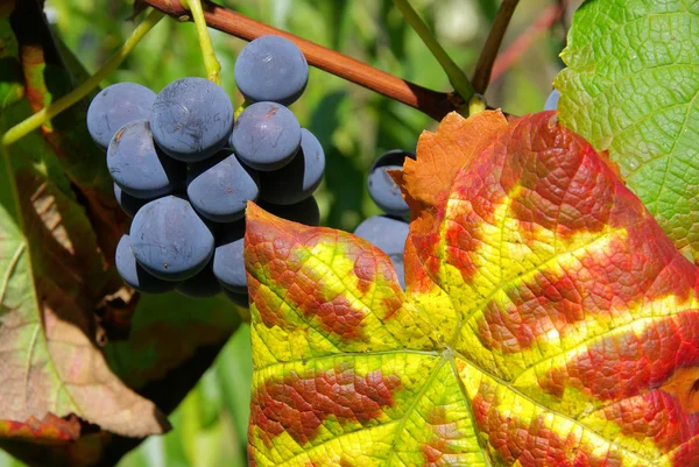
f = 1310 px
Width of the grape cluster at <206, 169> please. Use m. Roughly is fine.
Around 0.05 meters across.
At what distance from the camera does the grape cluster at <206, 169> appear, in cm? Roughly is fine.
Close to 24 centimeters.
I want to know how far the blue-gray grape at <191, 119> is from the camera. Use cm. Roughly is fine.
23 centimeters.
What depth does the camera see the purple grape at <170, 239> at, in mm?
235 millimeters from the camera.
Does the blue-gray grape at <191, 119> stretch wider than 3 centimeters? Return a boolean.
false
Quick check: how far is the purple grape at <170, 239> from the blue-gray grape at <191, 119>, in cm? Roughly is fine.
Roughly 2 centimeters in a straight line.
